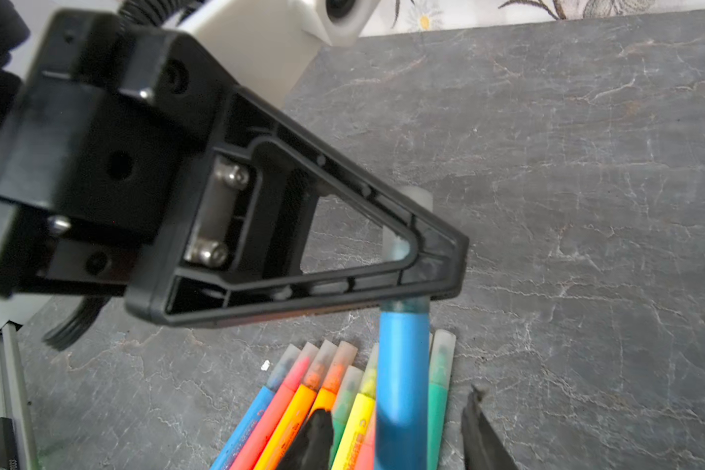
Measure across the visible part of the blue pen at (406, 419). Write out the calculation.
Physical size ≈ 1.3 cm
Edges: (376, 419), (426, 420)
Size in the image = √((426 − 376)² + (420 − 419)²) = 50 px
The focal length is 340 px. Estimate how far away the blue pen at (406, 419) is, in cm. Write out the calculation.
Distance from the camera = focal length × physical size ÷ size in the image = 340 × 1.3 ÷ 50 = 8.8 cm
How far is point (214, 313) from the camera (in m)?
0.088
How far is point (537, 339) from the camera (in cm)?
22.6
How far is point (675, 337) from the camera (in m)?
0.198
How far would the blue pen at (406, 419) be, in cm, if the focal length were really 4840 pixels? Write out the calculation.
Distance from the camera = focal length × physical size ÷ size in the image = 4840 × 1.3 ÷ 50 = 125.8 cm
